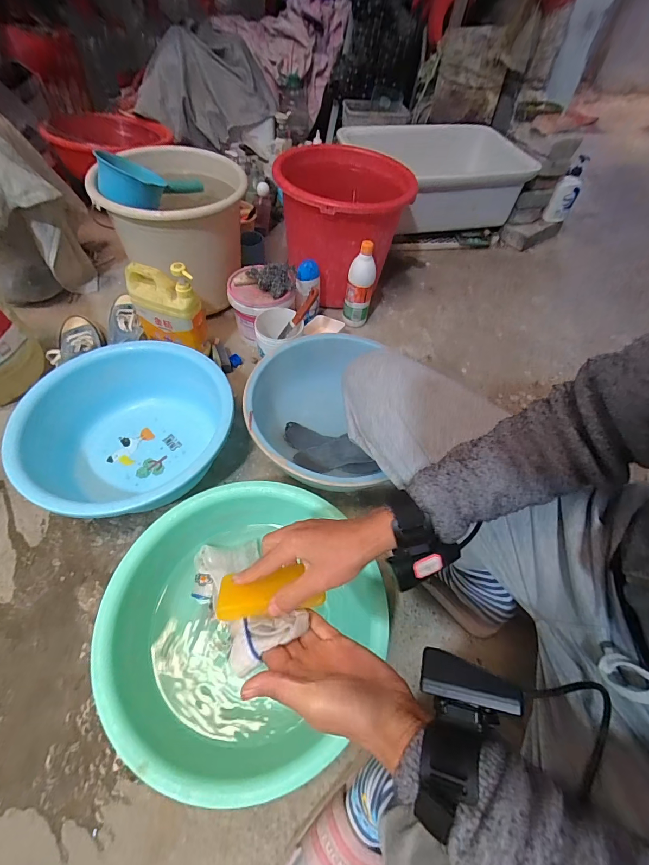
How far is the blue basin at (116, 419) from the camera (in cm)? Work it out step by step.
Edges: (4, 429), (230, 429)
Real span: about 42.2 cm
Span in the image = 230 - 4 = 226 px
Focal length: about 370 px
Depth = focal length * real span / span in the image = 370 * 42.2 / 226 = 69.1 cm
